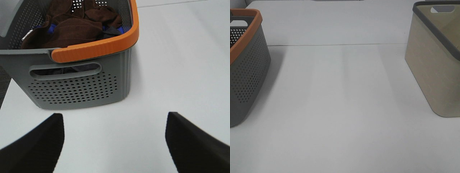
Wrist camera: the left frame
**What's the depth of the towel @ (77, 30) in this frame?
A: 406 mm
B: 739 mm**
A

**The towel @ (77, 30) right of the gripper?
A: Yes
B: No**
B

**up or down in the cam view to aim at the towel @ (77, 30)
A: up
B: down**
A

